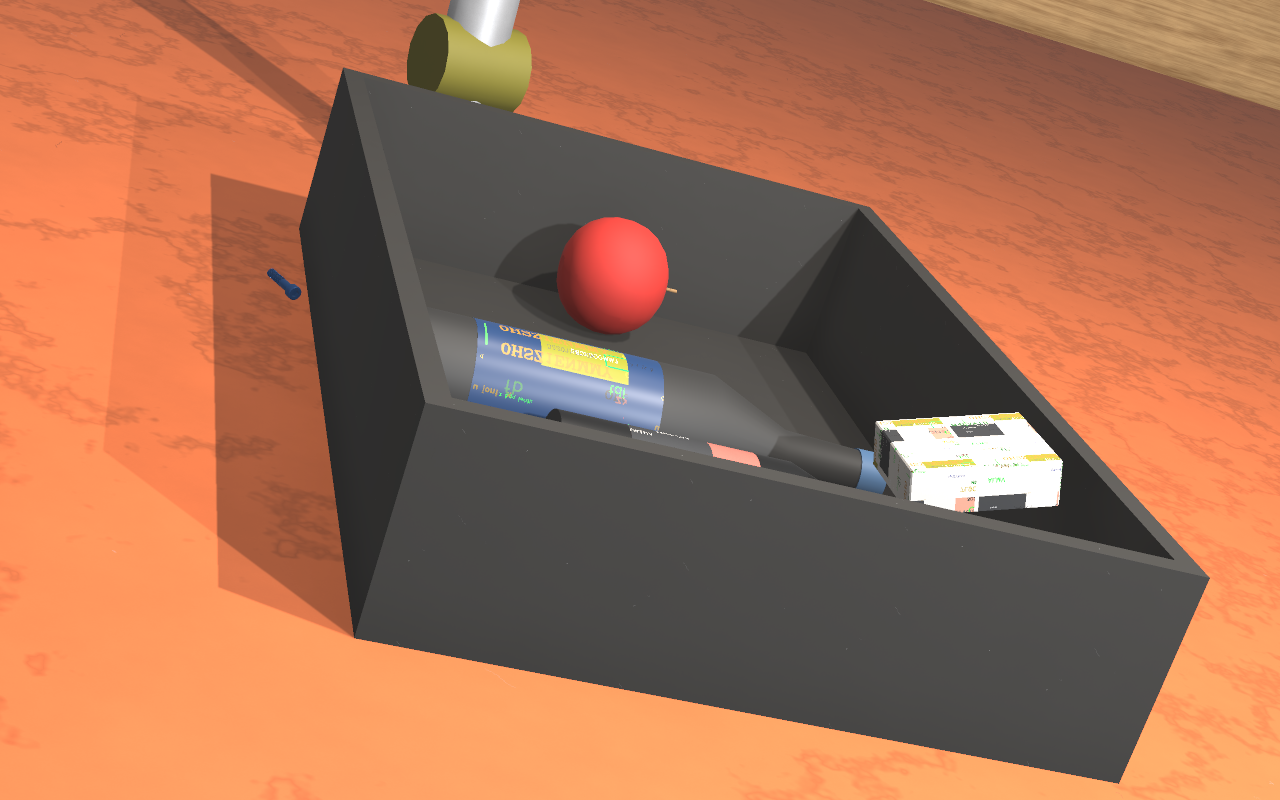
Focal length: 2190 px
1. Judging from the image, how far is the spot at (850, 403) from the box @ (968, 462)?
1.3 ft.
2. what is distance of the bolt @ (285, 285) to the camera
4.6 ft.
3. Estimate how far from the lens the box @ (968, 462) is.
3.8 ft.
